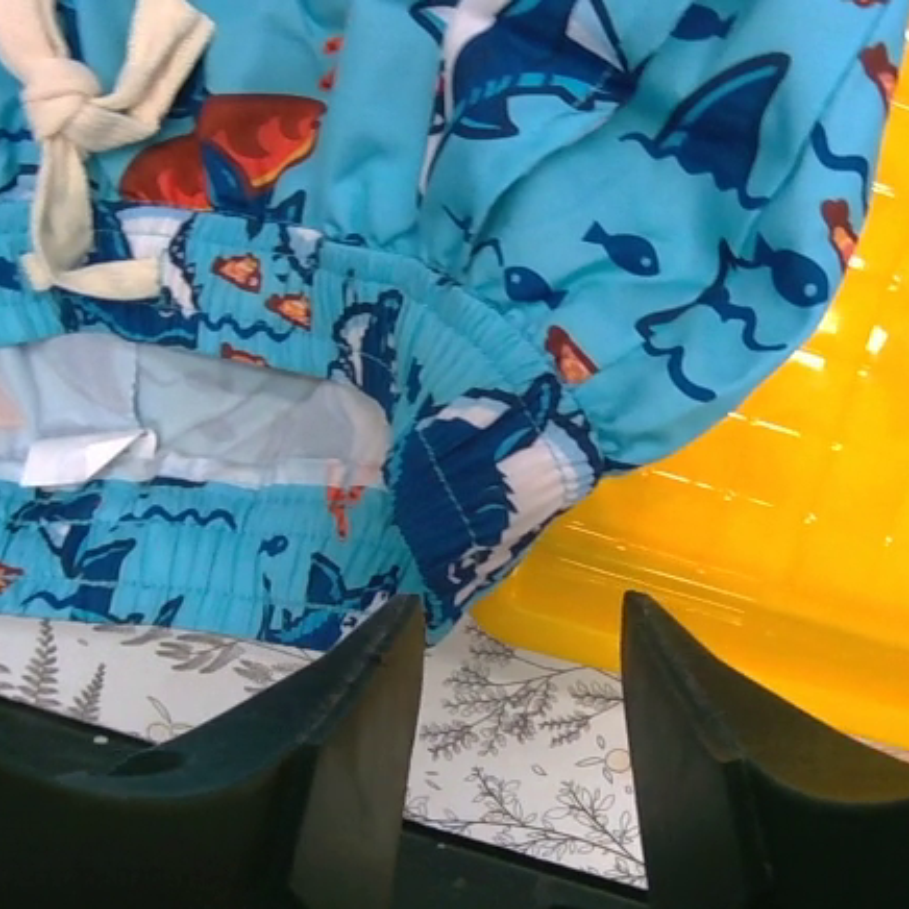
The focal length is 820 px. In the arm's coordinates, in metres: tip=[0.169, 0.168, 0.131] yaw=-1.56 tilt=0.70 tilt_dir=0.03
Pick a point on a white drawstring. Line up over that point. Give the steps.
White drawstring: pixel (76, 124)
Spot straight below the gripper: (529, 506)
Gap right in the image ≈ -0.118 m
Gap up in the image ≈ 0.107 m
Image right, in the arm's axes = (cos(yaw), sin(yaw)) = (cos(-1.56), sin(-1.56)) = (0.011, -1.000)
Image up, in the arm's axes = (-sin(yaw), cos(yaw)) = (1.000, 0.011)
Move = gap right * image right + gap up * image up = -0.118 * (0.011, -1.000) + 0.107 * (1.000, 0.011) = (0.106, 0.119) m
Goal = tip + move = (0.169, 0.168) + (0.106, 0.119) = (0.275, 0.287) m
Distance to move = sqrt(0.106^2 + 0.119^2) = 0.159 m
Lined up already (within 0.02 m)? 0.159 >= 0.02, so no
